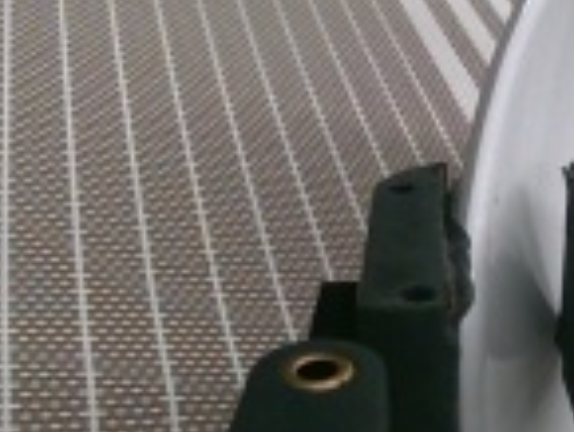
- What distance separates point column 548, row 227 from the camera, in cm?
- 10.7 centimeters
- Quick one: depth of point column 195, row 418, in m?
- 0.152 meters
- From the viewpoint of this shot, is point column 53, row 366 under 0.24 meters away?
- Yep
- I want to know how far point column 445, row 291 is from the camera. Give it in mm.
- 77 millimeters
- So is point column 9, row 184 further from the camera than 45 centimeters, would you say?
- Nope
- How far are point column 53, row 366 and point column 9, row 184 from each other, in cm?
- 4.5 centimeters
